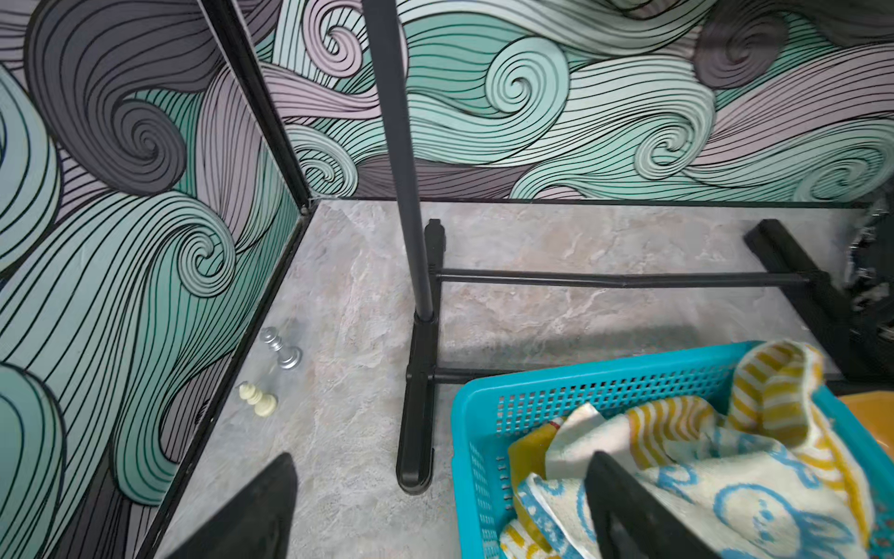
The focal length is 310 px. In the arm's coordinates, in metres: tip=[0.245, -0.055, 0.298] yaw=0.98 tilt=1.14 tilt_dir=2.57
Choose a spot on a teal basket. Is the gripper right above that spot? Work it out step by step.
Teal basket: at (501, 406)
Going straight down, the gripper lands at: (453, 525)
Gap right in the image ≈ 0.053 m
Gap up in the image ≈ 0.091 m
Image right, in the arm's axes = (cos(yaw), sin(yaw)) = (cos(0.98), sin(0.98)) = (0.557, 0.830)
Image up, in the arm's axes = (-sin(yaw), cos(yaw)) = (-0.830, 0.557)
Move = gap right × image right + gap up × image up = 0.053 × (0.557, 0.830) + 0.091 × (-0.830, 0.557) = (-0.046, 0.095) m
New position = tip + move = (0.245, -0.055) + (-0.046, 0.095) = (0.199, 0.040) m
Distance to move = √((-0.046)² + 0.095²) = 0.106 m
Lined up (within 0.02 m)? 0.106 ≥ 0.02, so no
